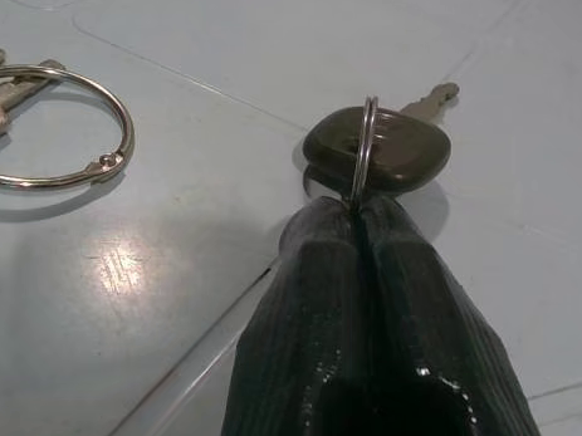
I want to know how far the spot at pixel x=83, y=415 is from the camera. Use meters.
0.085
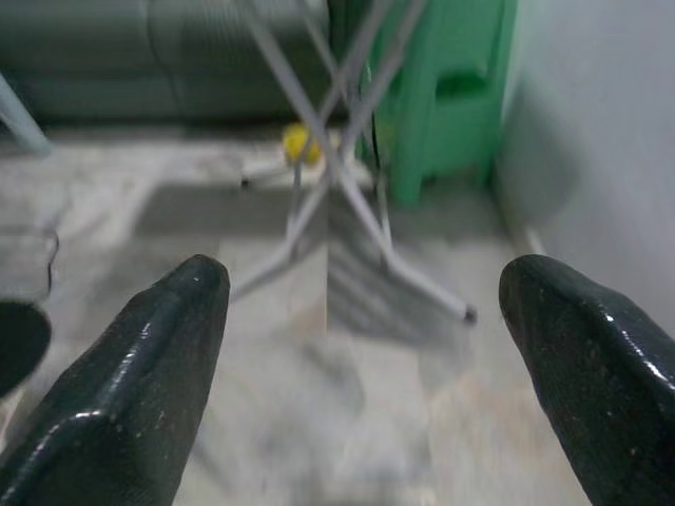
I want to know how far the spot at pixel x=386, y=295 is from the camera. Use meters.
1.037
